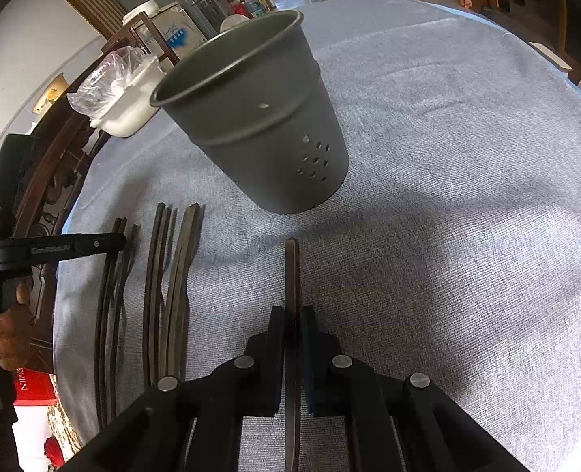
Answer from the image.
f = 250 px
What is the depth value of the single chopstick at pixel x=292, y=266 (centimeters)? The single chopstick at pixel x=292, y=266 sits about 14.0 centimeters away.
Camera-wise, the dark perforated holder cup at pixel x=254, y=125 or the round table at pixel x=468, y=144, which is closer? The dark perforated holder cup, by the look of it.
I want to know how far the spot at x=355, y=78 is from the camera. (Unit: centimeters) Close to 19.6 centimeters.
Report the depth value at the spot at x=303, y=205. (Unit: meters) About 0.149 meters from the camera.
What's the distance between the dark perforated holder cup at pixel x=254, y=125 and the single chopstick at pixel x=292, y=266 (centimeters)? It's about 7.9 centimeters.
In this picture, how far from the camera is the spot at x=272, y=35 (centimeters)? The camera is 10.2 centimeters from the spot at x=272, y=35.
